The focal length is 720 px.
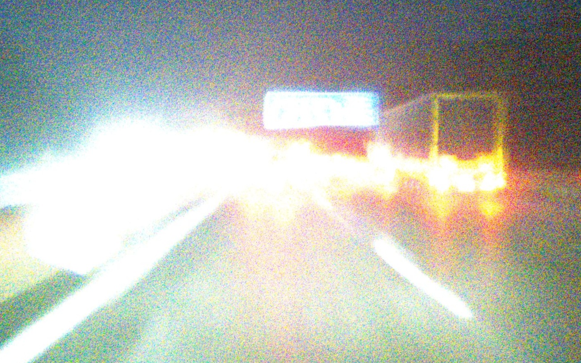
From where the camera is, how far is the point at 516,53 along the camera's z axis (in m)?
25.5

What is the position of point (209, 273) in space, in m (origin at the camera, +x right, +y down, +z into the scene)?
(-1.06, 1.14, 9.49)

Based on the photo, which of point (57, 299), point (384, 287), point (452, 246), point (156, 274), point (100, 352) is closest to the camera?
point (100, 352)

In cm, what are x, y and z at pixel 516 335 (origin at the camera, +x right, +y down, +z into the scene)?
(199, 129, 639)

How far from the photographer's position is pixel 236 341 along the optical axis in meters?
6.13

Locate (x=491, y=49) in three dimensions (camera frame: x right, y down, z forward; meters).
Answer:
(7.25, -4.53, 25.80)

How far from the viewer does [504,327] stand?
262 inches

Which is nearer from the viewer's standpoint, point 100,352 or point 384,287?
point 100,352

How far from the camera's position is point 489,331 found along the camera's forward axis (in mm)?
6496

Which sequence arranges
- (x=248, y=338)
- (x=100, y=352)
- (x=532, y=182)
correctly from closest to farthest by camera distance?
1. (x=100, y=352)
2. (x=248, y=338)
3. (x=532, y=182)

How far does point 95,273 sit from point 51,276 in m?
0.54

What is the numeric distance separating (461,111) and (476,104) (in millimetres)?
631

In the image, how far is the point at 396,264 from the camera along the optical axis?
10759mm

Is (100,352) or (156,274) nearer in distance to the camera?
(100,352)

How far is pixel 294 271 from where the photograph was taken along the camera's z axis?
9683mm

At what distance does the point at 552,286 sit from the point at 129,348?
5477 mm

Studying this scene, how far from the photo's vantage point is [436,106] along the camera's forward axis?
26.0 metres

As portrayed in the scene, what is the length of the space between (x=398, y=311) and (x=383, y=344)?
4.92 feet

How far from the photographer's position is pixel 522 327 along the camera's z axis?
22.0ft

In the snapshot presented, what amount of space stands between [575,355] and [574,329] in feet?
3.12

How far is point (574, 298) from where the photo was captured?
26.6 ft

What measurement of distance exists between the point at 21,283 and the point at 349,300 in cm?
365
